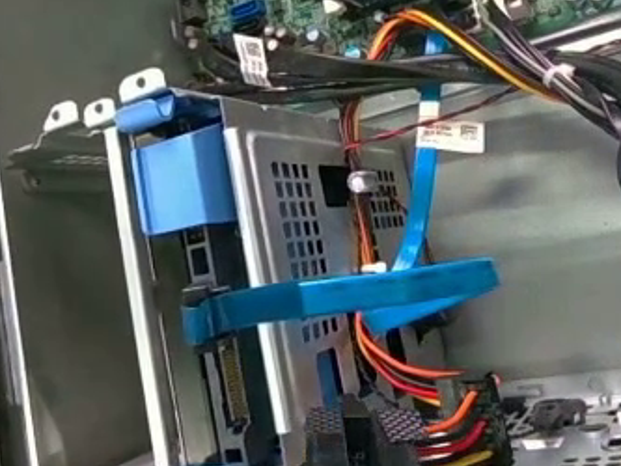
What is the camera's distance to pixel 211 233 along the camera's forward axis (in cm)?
21.4

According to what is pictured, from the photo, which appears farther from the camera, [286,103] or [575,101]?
[286,103]

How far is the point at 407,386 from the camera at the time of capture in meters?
0.245

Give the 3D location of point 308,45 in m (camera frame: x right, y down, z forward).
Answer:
(-0.001, -0.089, 0.345)

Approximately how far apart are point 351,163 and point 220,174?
0.242 feet

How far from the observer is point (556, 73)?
23.9cm

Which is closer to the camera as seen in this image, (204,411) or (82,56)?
(204,411)

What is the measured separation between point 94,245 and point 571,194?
198 mm

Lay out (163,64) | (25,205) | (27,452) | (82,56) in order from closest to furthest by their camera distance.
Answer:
1. (27,452)
2. (25,205)
3. (82,56)
4. (163,64)

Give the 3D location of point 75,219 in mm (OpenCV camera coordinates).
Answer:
(-90, -6, 284)

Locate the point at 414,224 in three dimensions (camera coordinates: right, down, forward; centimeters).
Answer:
(3.9, -0.3, 27.6)

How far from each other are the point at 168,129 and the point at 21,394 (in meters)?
0.093

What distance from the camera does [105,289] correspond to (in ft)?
0.958

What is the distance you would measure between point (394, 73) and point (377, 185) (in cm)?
4.3

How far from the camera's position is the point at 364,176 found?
0.273 metres

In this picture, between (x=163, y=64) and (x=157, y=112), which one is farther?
(x=163, y=64)

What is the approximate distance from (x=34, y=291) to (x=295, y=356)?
3.75 inches

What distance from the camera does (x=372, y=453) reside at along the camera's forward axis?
14.6 centimetres

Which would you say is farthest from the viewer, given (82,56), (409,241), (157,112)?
(82,56)

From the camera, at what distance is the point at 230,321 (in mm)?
159

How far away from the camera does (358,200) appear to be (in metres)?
0.277

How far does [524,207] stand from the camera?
1.058ft

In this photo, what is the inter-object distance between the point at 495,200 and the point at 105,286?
169 mm
